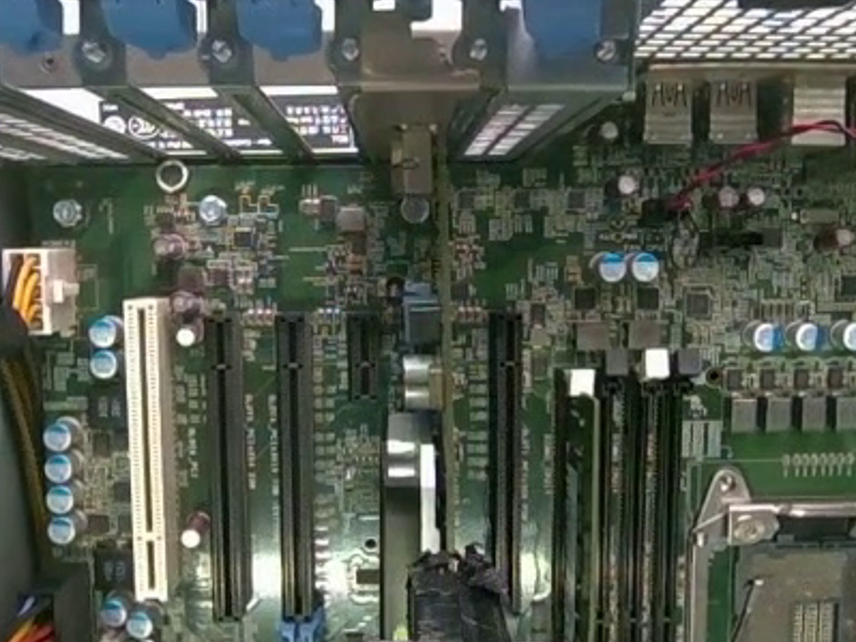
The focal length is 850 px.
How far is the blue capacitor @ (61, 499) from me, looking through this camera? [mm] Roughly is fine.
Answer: Approx. 241 mm
